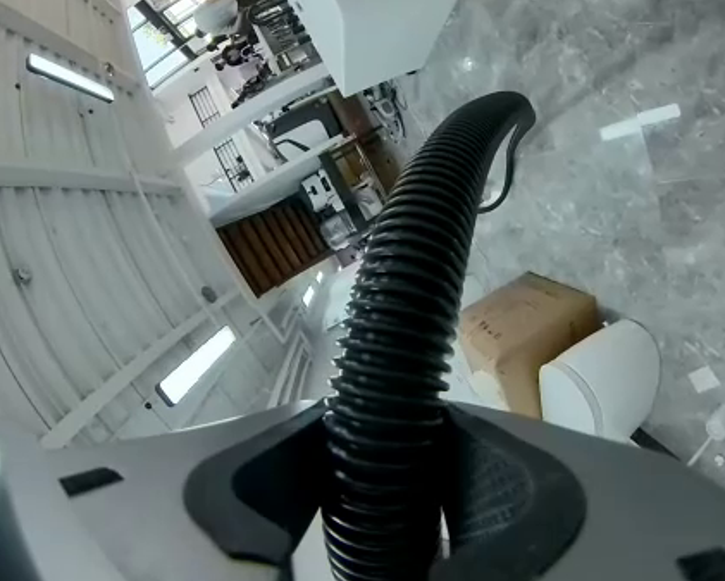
How far back from the lens is the point at <328, 230> in centimeters? Number only.
437
Can you tell me which is farther away, the point at <226, 371> or the point at <553, 321>?
point at <226, 371>
Given the point at <260, 95> and the point at <307, 171>, return the one closer to the camera.
point at <260, 95>
For this image, determine the depth of the point at <279, 76>. Answer in centimeters. Number only.
298
How far apart are the point at <458, 387> and the point at <328, 230> in real space, point to point in centimeters? Number only.
325
